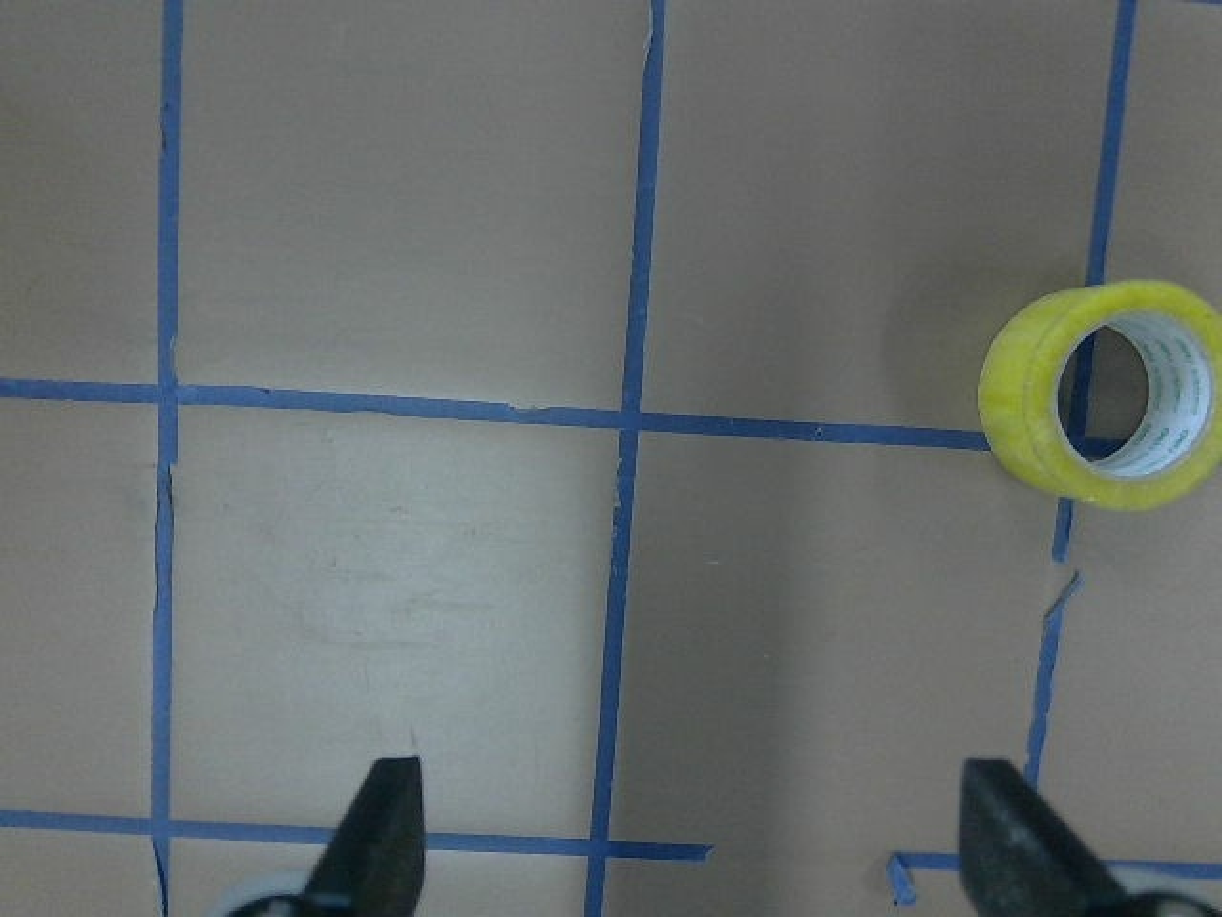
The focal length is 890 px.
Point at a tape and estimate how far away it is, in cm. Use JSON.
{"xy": [1173, 329], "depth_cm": 43.2}
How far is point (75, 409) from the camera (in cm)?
45.9
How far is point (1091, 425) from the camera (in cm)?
48.1
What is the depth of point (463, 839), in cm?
49.2
